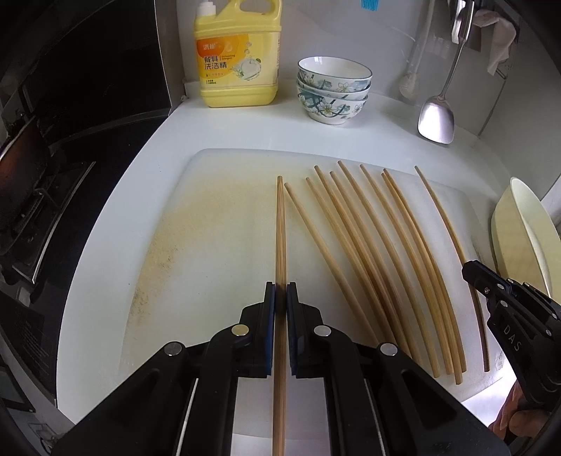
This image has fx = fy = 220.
depth of the spot at pixel (202, 65)
Approx. 25.8 cm.

Looking from the camera, how much further away is the metal spatula located at (437, 119) than the white cutting board located at (217, 225)?
Approx. 10.8 cm.

From the yellow detergent bottle located at (238, 60), how far is the metal spatula located at (437, 119)?
Approx. 38.0 cm.

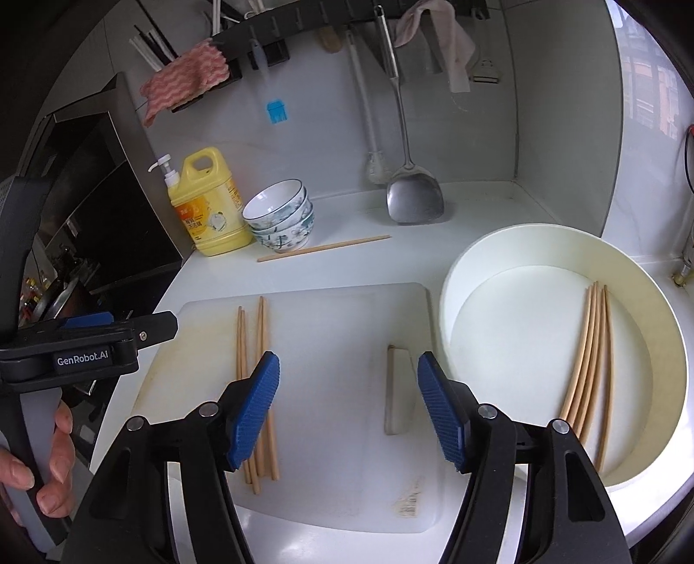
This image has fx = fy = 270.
depth of the round white basin located at (542, 247)
Approx. 26.7 cm.

Looking from the camera, how much further away is the spot at pixel (133, 267) than the spot at pixel (253, 328)?
Approx. 24.5 cm.

From the board located at (330, 330), how far is the spot at pixel (490, 388)?
Approx. 18.4 cm.

